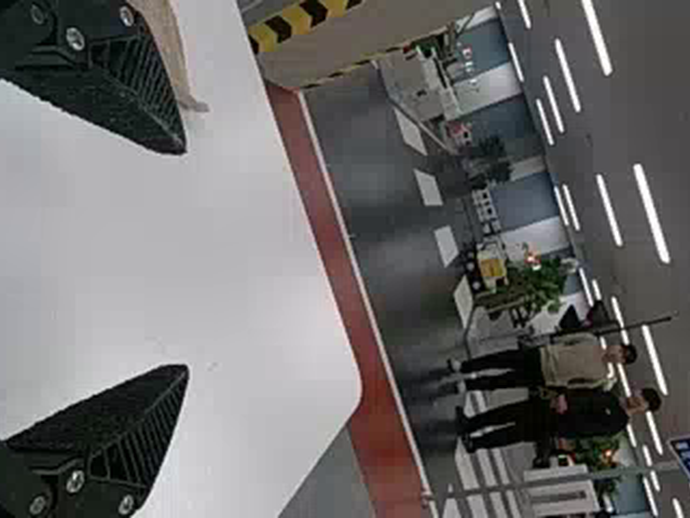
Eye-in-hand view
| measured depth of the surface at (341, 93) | 424 centimetres |
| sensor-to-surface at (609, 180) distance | 700 centimetres |
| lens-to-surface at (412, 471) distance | 305 centimetres |
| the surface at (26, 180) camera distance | 28 centimetres |
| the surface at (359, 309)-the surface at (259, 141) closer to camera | the surface at (259, 141) |
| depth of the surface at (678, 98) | 388 centimetres |
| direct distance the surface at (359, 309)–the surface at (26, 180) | 278 centimetres |
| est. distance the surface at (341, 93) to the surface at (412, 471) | 316 centimetres |
